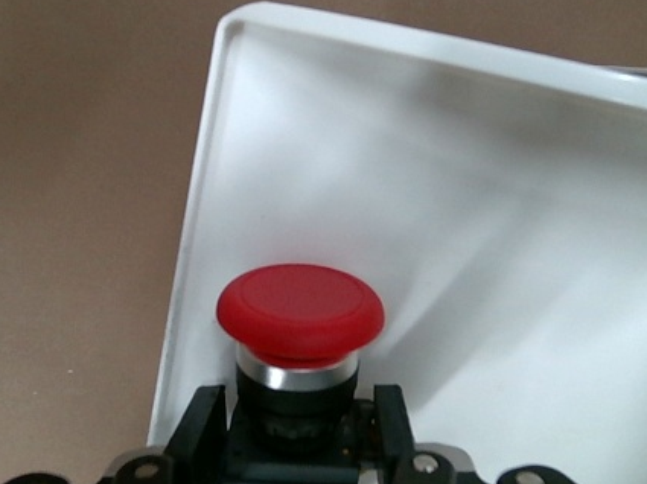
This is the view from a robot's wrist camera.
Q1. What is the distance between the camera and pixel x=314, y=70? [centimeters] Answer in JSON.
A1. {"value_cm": 13.3}

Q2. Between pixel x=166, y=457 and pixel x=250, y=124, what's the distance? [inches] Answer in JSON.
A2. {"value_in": 3.0}

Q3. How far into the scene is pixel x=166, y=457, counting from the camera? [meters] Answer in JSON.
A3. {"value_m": 0.124}

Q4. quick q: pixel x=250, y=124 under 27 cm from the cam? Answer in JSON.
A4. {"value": true}

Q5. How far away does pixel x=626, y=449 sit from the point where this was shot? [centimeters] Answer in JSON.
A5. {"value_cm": 17.1}

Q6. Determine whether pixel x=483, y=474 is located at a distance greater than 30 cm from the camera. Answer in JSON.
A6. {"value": false}

